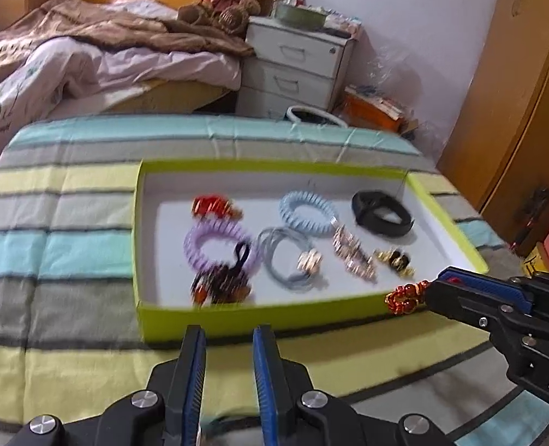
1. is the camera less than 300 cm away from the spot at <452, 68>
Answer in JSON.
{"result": true}
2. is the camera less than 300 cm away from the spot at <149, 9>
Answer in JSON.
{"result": true}
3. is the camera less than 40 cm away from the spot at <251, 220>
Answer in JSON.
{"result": true}
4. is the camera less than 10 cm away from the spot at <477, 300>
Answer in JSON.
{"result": false}
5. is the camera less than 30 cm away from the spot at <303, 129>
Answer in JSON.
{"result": false}
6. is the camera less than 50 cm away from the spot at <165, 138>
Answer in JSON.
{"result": true}
